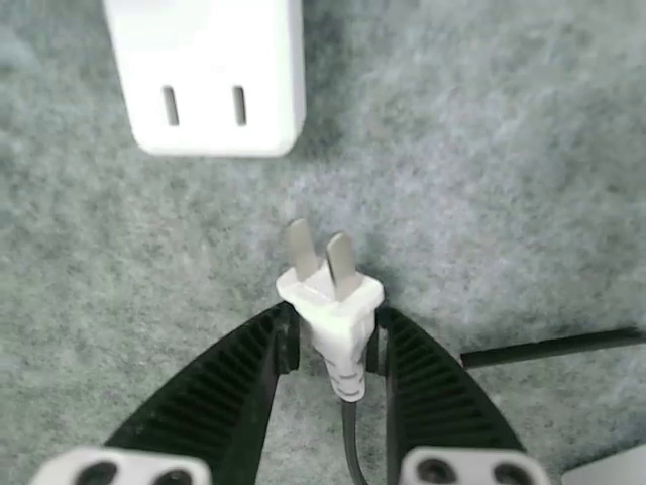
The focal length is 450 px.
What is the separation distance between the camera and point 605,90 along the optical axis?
0.089 meters

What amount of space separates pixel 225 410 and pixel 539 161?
0.262ft

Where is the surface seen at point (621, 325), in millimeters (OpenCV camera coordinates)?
(72, 21, 113)

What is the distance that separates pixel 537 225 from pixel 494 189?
0.014 meters

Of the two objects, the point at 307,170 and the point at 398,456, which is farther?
the point at 307,170

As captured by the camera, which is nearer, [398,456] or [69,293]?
[398,456]

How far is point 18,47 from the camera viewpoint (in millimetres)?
94

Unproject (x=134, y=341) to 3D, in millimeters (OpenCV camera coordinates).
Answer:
(-55, 28, 128)

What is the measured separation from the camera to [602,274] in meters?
0.107

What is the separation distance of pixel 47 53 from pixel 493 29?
0.089 meters

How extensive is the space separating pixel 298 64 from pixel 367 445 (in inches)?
4.41

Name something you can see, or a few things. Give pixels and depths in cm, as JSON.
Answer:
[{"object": "white two-prong plug", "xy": [329, 293], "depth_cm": 10.7}]

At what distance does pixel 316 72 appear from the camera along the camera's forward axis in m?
0.092

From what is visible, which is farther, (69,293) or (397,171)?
(69,293)

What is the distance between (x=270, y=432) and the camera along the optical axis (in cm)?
14.1

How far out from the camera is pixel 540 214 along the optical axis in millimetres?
102

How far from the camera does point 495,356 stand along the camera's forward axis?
0.117m

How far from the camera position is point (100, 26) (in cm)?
9.1
